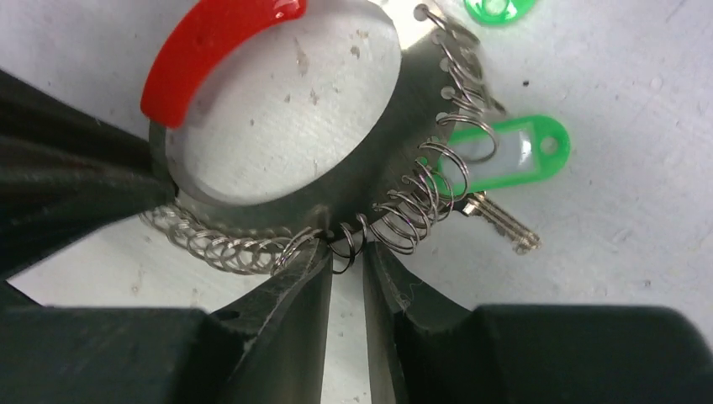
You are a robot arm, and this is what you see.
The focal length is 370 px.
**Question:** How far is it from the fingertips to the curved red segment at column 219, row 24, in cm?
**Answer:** 9.5

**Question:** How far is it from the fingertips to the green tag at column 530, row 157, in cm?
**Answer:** 7.6

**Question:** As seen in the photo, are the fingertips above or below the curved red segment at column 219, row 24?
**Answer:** below

